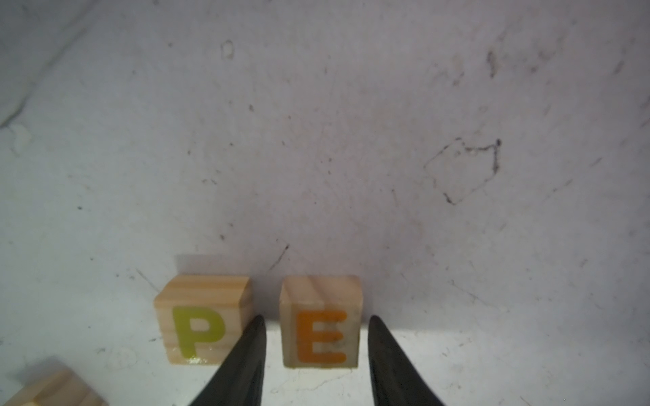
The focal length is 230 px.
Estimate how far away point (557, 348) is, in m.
0.104
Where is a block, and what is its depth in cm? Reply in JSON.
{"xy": [321, 302], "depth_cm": 7.9}
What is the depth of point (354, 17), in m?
0.065
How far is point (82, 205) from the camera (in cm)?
8.3
